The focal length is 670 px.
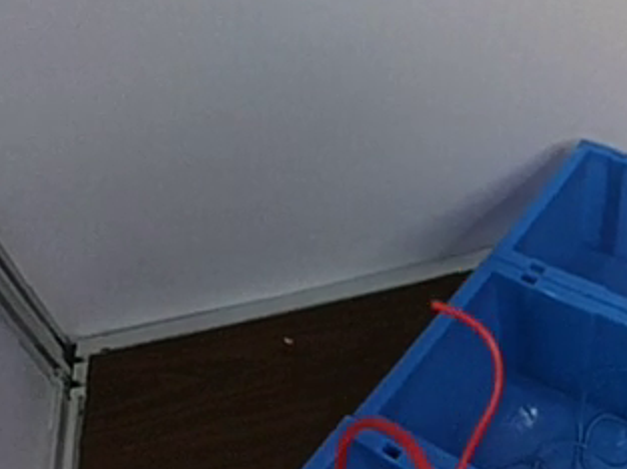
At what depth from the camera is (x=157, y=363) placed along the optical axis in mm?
615

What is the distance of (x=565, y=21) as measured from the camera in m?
0.479

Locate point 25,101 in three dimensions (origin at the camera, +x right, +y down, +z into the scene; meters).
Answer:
(-0.227, -0.099, 0.490)

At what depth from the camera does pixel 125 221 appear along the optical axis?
0.577m

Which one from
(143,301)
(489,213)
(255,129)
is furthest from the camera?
(143,301)

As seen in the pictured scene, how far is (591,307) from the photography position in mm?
405

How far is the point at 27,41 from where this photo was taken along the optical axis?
45.7cm

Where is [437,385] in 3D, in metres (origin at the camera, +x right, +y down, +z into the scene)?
(0.080, 0.101, 0.434)

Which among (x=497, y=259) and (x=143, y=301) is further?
(x=143, y=301)

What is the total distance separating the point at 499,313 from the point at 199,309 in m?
0.309

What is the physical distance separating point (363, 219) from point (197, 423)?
0.756 feet

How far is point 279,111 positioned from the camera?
0.519m

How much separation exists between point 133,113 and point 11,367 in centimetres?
27.2

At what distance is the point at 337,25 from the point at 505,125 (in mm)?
171

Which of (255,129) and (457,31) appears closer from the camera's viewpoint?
(457,31)

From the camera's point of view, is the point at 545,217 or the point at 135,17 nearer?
the point at 135,17

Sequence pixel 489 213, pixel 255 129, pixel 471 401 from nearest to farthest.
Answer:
pixel 471 401
pixel 255 129
pixel 489 213

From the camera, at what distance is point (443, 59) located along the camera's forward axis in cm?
49.8

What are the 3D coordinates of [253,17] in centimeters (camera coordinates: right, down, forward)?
(-4.6, -15.3, 46.3)

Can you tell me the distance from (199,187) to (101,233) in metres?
0.104

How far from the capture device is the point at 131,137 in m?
0.522

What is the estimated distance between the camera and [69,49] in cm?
46.5

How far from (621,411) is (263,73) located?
1.203 feet
